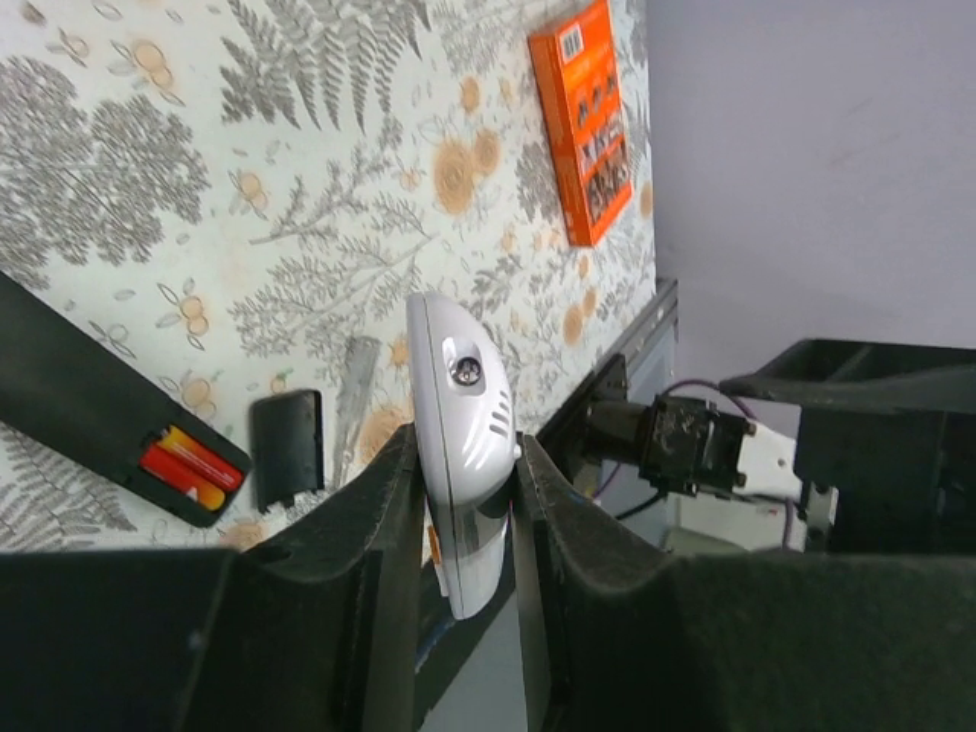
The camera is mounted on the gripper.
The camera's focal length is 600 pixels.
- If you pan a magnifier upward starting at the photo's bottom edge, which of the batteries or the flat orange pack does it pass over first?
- The batteries.
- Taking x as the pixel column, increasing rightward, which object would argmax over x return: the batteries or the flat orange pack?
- The flat orange pack.
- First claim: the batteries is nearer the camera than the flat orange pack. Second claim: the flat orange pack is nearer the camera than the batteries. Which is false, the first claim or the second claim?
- The second claim.
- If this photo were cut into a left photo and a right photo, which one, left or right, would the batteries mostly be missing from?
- Right.
